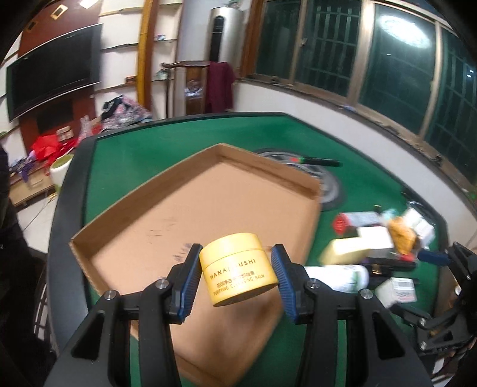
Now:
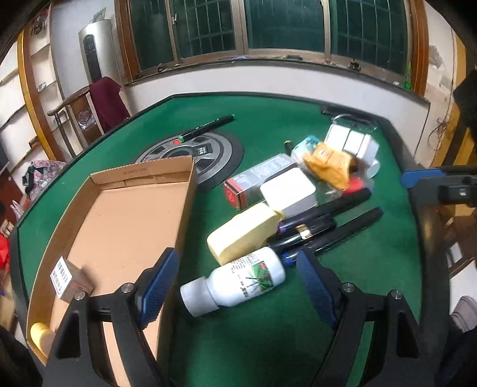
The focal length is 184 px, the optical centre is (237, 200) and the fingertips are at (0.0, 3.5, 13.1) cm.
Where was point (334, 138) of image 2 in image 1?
[410, 218]
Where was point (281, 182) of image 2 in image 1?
[374, 231]
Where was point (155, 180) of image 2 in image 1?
[279, 182]
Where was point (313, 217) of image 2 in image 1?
[382, 263]
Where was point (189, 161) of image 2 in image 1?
[317, 183]
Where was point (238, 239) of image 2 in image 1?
[347, 252]
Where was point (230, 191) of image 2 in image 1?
[341, 222]
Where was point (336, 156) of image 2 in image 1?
[407, 230]
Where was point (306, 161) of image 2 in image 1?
[389, 225]
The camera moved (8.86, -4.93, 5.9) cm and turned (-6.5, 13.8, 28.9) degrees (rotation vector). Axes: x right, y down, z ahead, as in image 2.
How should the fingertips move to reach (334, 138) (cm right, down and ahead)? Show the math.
In image 1: (410, 218)
Lens distortion: too large to triangulate
Estimated depth ≈ 23.2 cm
Right of the camera ≈ 14.3 cm
Down from the camera ≈ -9.1 cm
Offset = (right, down, depth) - fingertips = (14.3, -9.1, 23.2) - (0.0, 3.5, 13.1) = (14.3, -12.6, 10.1) cm
Would closing now pinch that exact spot? no
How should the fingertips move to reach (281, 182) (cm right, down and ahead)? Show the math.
In image 1: (374, 231)
Lens distortion: too large to triangulate
Estimated depth ≈ 19.5 cm
Right of the camera ≈ 4.8 cm
Down from the camera ≈ -2.0 cm
Offset = (right, down, depth) - fingertips = (4.8, -2.0, 19.5) - (0.0, 3.5, 13.1) = (4.8, -5.5, 6.4) cm
Would closing now pinch that exact spot? no
